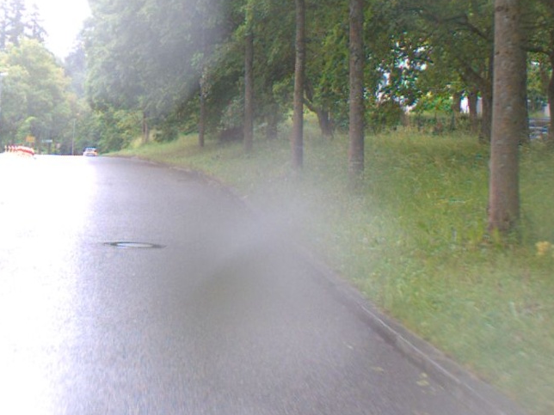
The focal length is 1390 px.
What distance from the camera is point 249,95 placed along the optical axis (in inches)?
1765

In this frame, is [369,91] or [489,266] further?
[369,91]

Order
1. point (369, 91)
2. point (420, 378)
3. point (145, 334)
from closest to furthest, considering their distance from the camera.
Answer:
point (420, 378) < point (145, 334) < point (369, 91)

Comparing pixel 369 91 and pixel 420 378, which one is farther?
pixel 369 91

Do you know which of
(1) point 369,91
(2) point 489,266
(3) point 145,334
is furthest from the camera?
(1) point 369,91

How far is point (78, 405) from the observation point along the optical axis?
23.6 ft

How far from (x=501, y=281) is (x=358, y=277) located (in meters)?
1.27

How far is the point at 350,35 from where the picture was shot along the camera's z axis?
30.1 m

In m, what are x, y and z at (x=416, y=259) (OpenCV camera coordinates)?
(1.29, 0.45, 13.27)

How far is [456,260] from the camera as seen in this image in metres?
13.5

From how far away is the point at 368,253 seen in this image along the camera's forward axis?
13.9m

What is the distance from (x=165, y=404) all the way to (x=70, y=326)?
8.46ft

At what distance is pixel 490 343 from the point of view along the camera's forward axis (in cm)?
873

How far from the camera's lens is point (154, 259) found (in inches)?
583

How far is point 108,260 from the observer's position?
46.6ft

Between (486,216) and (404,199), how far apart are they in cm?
650

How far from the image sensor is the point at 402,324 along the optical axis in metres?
10.2

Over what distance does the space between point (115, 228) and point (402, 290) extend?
7.40 meters

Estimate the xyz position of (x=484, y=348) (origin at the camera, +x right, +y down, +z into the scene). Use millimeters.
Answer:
(1245, 808, 8673)

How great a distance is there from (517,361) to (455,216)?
7.71 metres

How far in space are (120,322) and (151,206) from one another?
41.0ft

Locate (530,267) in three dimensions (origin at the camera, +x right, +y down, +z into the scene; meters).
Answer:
(2.23, 0.50, 12.73)
